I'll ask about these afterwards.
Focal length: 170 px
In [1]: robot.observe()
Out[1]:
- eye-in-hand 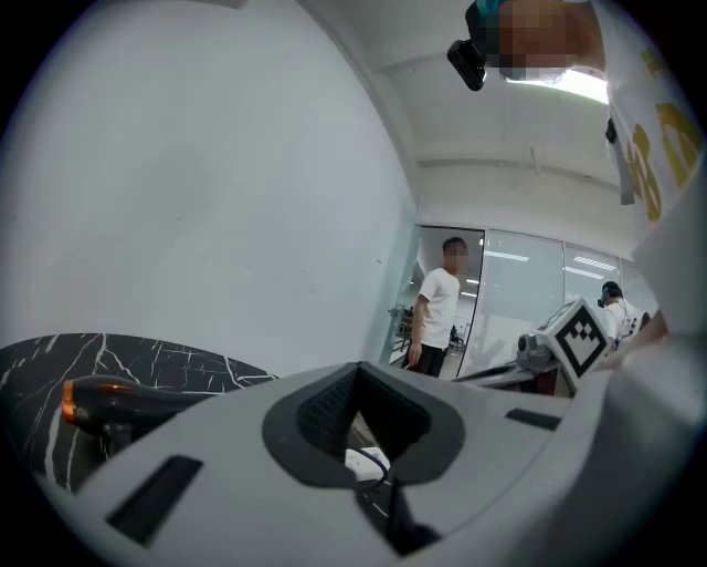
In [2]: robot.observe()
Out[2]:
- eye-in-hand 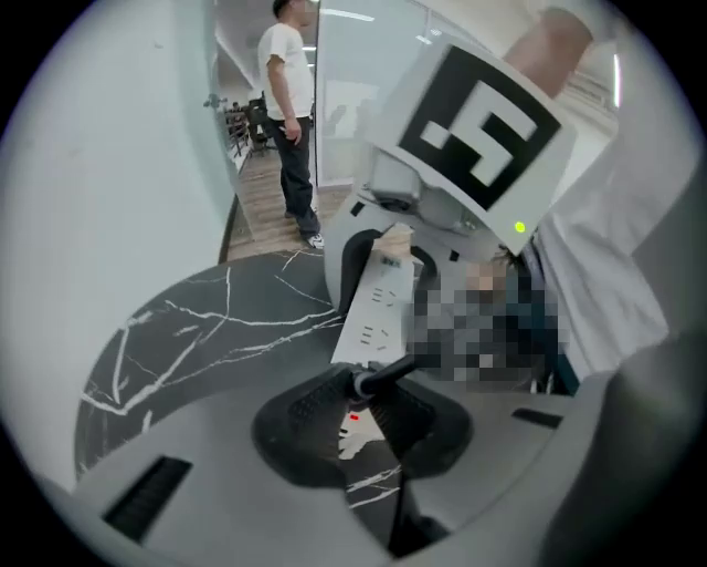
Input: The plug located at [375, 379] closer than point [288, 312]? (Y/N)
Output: Y
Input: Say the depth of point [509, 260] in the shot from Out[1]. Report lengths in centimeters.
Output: 154.0
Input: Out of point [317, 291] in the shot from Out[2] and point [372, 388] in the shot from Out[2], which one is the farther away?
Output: point [317, 291] in the shot from Out[2]
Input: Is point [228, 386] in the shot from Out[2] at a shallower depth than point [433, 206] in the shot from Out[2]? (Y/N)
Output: N
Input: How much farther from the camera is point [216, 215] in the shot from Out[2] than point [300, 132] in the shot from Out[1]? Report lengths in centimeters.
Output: 48.9
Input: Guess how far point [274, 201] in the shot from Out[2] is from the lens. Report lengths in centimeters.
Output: 161.6
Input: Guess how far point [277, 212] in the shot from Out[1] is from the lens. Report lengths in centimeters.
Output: 59.4
